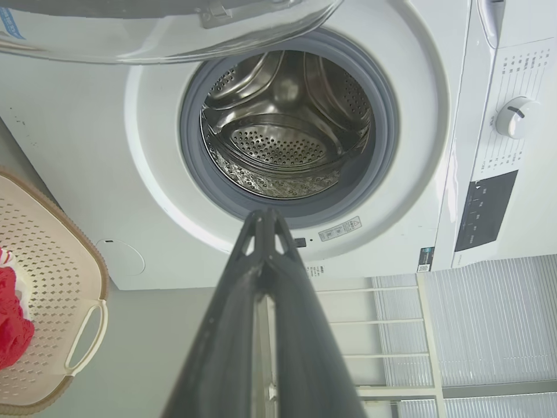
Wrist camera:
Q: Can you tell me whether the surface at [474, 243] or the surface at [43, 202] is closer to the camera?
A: the surface at [43, 202]
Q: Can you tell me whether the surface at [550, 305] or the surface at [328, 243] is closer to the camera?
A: the surface at [328, 243]
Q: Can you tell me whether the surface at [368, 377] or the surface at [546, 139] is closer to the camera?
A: the surface at [546, 139]
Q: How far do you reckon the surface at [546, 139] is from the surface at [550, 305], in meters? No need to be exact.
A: 2.09 meters
